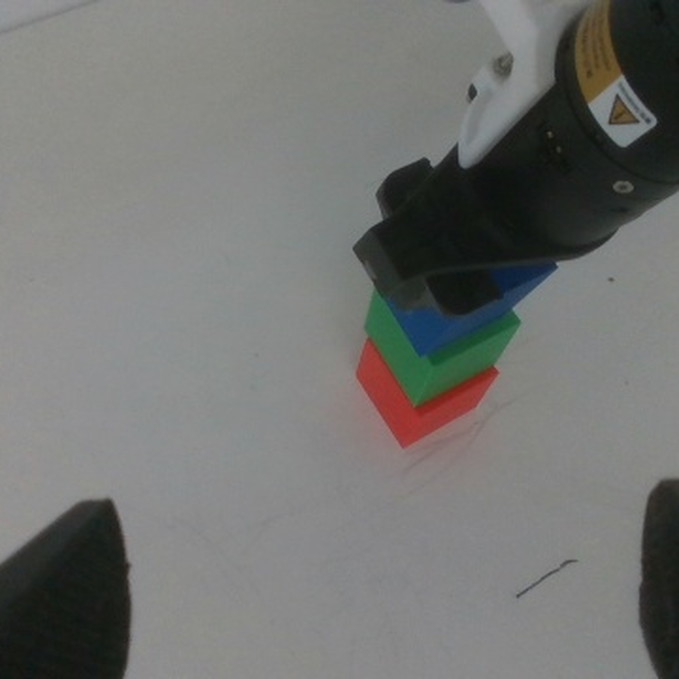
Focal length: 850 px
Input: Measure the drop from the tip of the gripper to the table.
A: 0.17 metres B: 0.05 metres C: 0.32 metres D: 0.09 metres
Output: C
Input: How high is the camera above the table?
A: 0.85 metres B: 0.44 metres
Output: B
